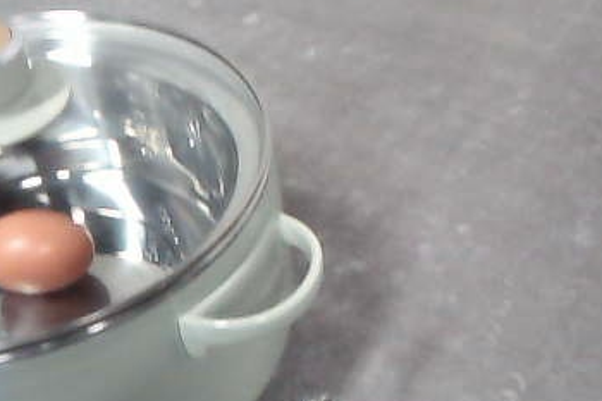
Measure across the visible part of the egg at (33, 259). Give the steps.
True size: about 4.3 cm
Endpoints: (33, 209), (33, 293)
Apparent size = 293 - 209 = 84 px
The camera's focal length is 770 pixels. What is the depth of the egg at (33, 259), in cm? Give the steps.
Depth = focal length * true size / apparent size = 770 * 4.3 / 84 = 39.4 cm
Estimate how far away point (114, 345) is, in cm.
28.9
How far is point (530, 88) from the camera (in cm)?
60.6
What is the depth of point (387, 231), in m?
0.503
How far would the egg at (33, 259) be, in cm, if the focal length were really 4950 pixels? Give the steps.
Depth = focal length * true size / apparent size = 4950 * 4.3 / 84 = 253.4 cm
